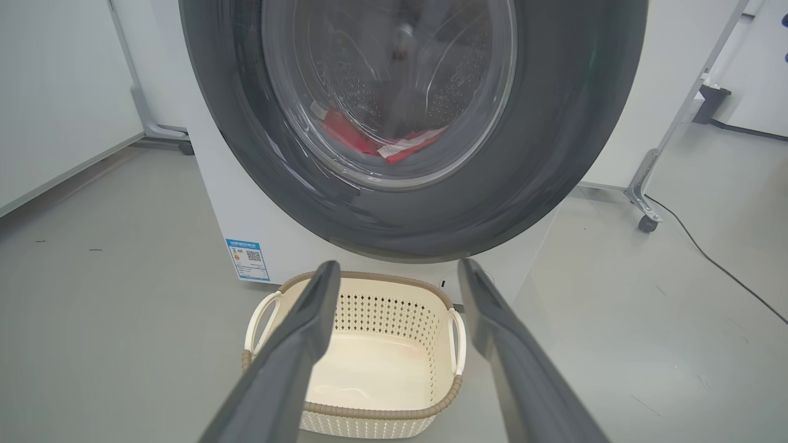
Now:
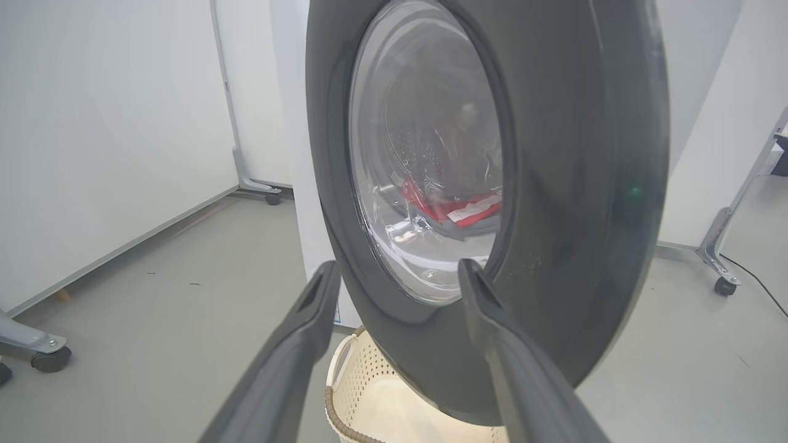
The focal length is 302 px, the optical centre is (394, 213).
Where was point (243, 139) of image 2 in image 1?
[142, 76]
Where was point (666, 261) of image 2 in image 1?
[597, 202]
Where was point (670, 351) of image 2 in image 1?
[598, 284]
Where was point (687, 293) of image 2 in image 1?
[614, 230]
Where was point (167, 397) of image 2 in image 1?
[64, 380]
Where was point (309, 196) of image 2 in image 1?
[208, 134]
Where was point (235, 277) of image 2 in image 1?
[144, 239]
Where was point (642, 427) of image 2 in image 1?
[571, 357]
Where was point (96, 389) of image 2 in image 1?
out of view
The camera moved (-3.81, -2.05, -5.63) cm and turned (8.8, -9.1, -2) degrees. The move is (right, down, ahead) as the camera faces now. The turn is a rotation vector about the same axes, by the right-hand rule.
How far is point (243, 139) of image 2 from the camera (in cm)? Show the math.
In image 1: (142, 76)
Lens distortion: too large to triangulate
Estimated depth ≈ 100.4 cm
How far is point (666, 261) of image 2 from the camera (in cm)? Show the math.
In image 1: (597, 202)
Lens distortion: too large to triangulate
Estimated depth ≈ 91.0 cm
